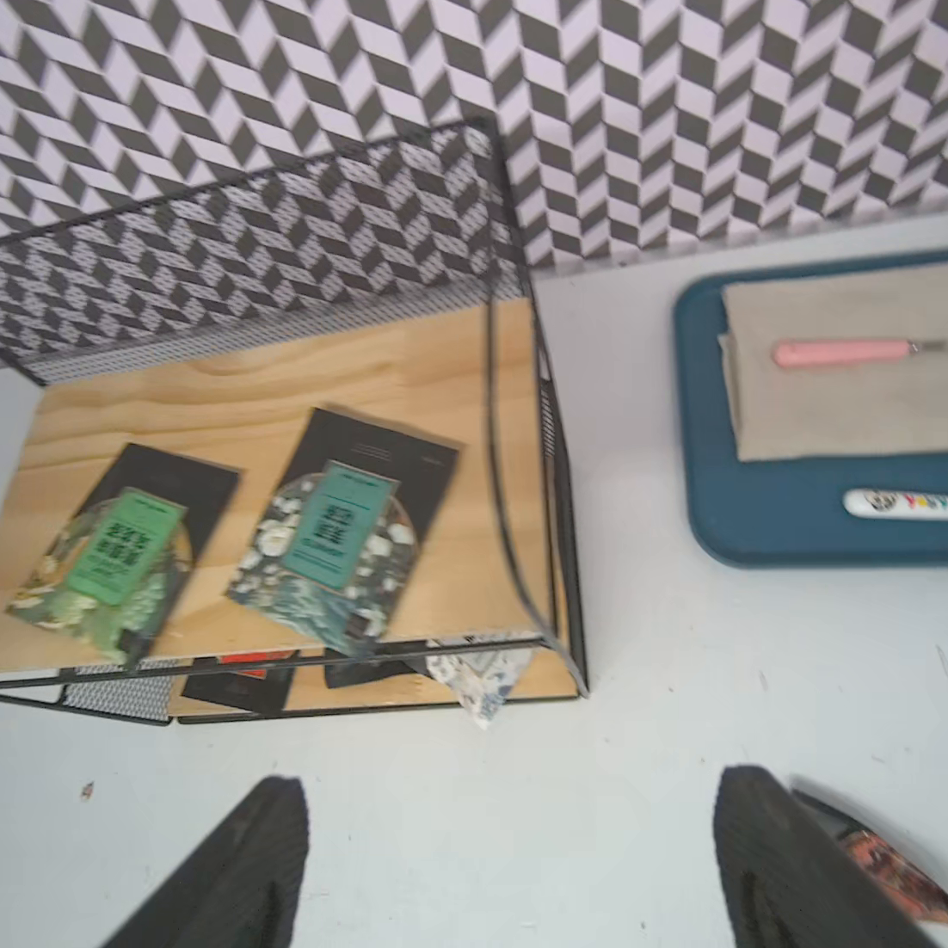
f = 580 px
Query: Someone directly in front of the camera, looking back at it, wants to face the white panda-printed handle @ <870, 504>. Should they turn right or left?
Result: left
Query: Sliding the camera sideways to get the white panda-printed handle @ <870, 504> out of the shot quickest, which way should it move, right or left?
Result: left
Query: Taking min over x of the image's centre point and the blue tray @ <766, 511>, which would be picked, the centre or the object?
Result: the centre
